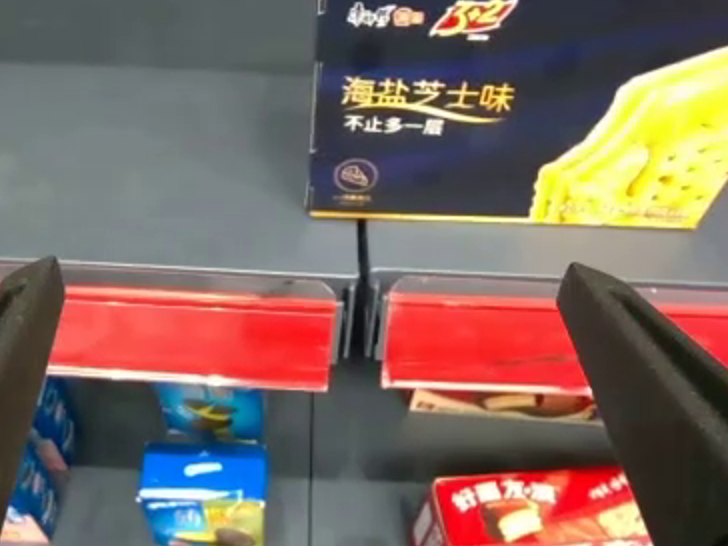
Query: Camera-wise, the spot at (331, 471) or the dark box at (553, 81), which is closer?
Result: The dark box at (553, 81).
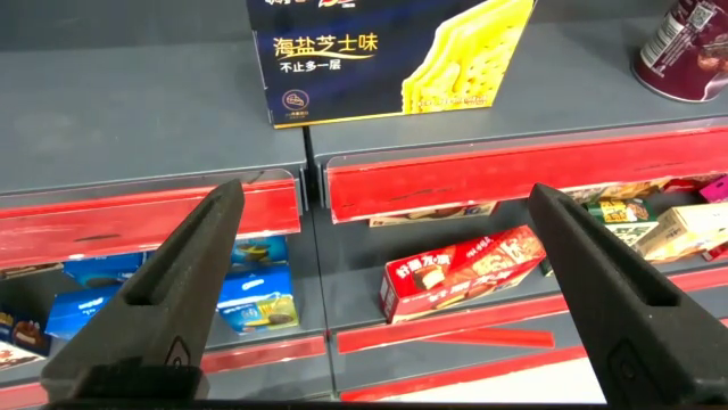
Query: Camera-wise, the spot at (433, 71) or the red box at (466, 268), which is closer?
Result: The spot at (433, 71).
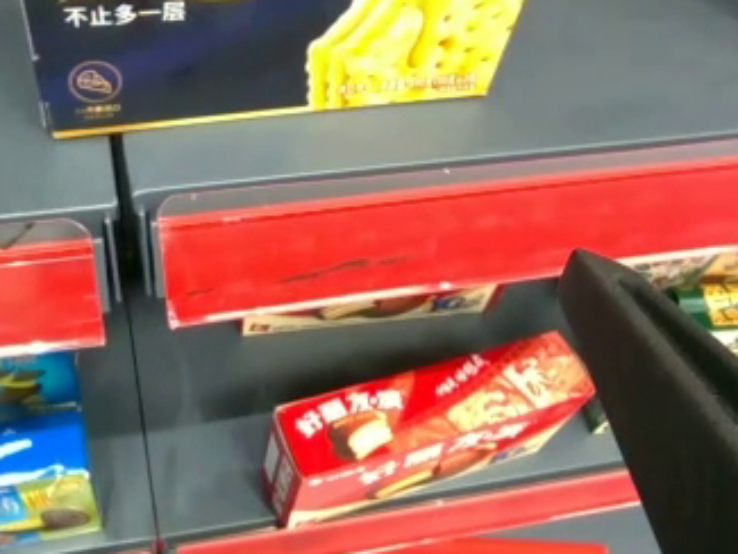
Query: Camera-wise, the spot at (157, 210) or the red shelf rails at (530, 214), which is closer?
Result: The spot at (157, 210).
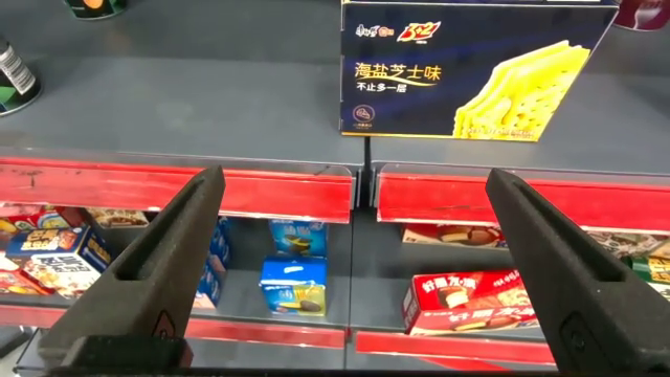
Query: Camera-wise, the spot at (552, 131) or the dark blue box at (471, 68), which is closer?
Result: The dark blue box at (471, 68).
